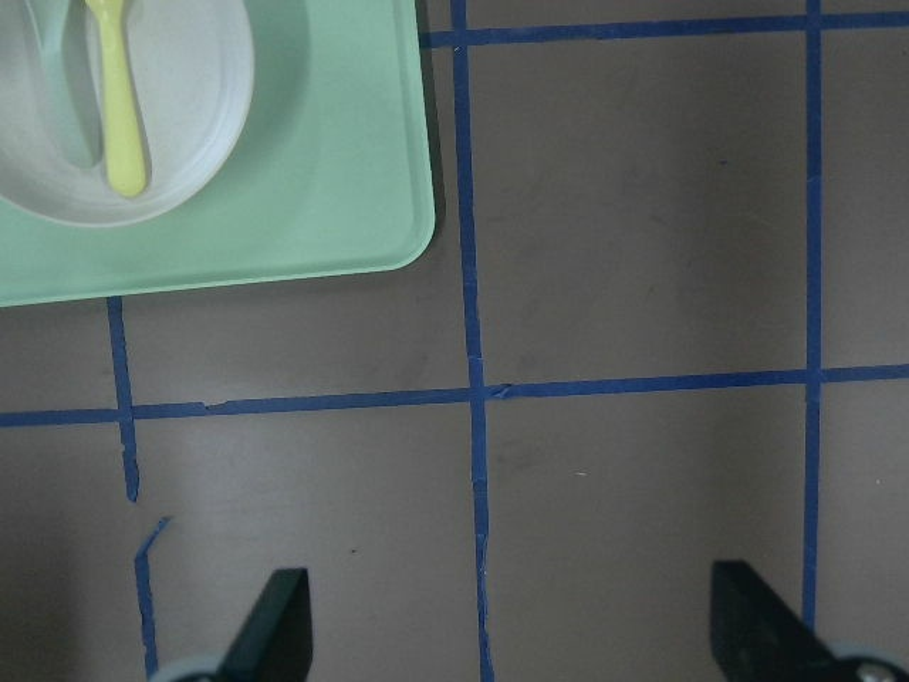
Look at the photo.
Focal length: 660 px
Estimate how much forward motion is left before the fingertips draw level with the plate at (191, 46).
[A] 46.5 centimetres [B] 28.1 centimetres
B
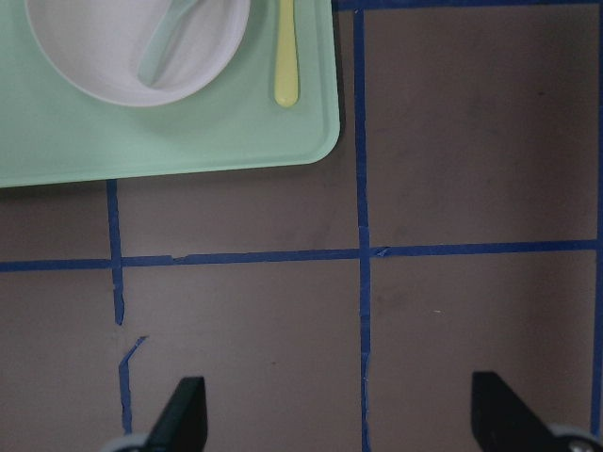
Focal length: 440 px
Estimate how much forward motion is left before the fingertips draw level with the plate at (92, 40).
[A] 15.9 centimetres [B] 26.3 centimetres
B
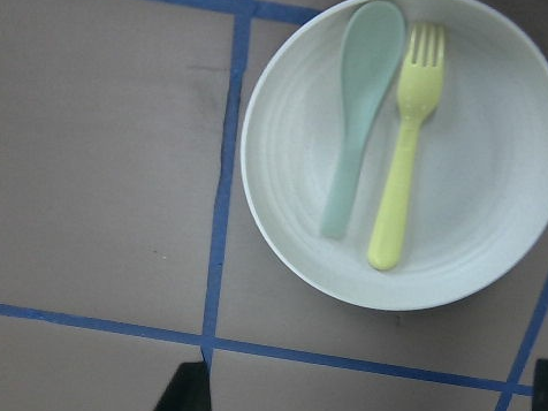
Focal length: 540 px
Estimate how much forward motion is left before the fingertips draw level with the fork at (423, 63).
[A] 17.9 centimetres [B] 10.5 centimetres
A
